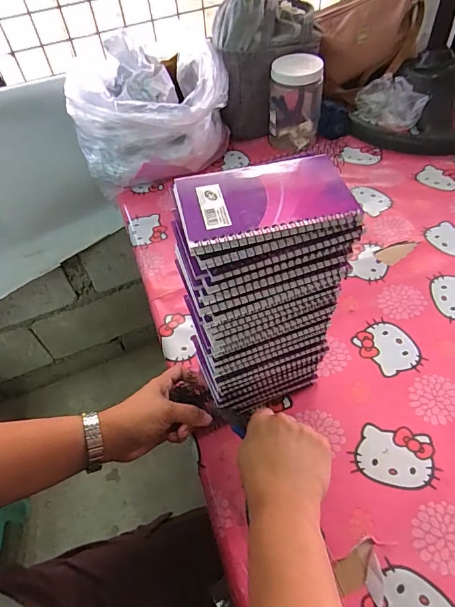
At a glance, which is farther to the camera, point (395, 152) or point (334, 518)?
point (395, 152)

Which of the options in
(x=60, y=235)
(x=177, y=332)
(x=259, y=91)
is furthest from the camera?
(x=60, y=235)

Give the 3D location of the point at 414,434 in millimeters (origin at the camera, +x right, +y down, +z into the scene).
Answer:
(219, 154, 474)

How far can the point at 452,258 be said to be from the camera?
2.081 ft

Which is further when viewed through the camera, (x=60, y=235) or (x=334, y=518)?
(x=60, y=235)

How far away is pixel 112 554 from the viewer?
0.46 m

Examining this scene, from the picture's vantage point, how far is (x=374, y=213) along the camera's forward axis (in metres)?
0.72

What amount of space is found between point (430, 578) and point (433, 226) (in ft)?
1.69

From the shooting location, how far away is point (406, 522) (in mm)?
420

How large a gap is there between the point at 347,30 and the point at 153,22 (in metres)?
0.41

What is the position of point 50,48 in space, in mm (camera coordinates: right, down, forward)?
(-343, -496, 784)

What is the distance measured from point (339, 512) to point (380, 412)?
128 mm

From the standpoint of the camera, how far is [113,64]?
813 millimetres

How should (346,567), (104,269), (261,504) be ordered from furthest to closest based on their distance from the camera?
(104,269) → (346,567) → (261,504)

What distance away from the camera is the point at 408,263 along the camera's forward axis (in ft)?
2.08

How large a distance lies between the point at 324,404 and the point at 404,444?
10.0 centimetres

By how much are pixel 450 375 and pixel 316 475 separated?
263 millimetres

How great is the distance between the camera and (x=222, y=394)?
1.467 ft

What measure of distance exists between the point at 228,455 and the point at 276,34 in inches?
29.43

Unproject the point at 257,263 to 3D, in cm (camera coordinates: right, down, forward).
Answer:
(2.3, -3.1, 30.8)

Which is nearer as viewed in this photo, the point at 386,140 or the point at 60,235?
the point at 386,140

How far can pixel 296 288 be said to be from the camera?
1.134ft

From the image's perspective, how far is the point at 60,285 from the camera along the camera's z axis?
111.9cm
